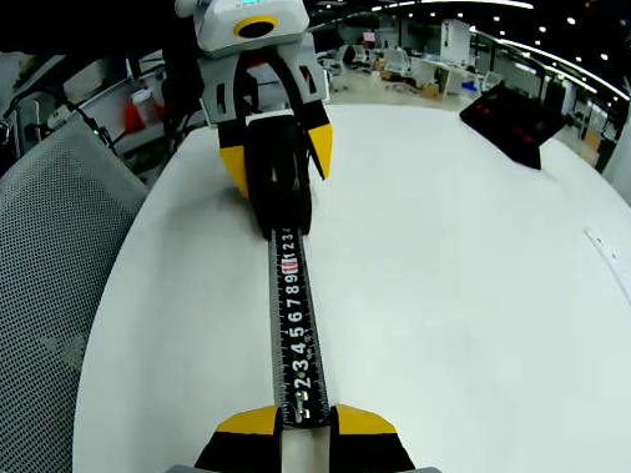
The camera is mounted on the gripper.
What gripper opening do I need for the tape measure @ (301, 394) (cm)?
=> 2.4 cm
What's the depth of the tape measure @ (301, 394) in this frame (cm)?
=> 12.1 cm
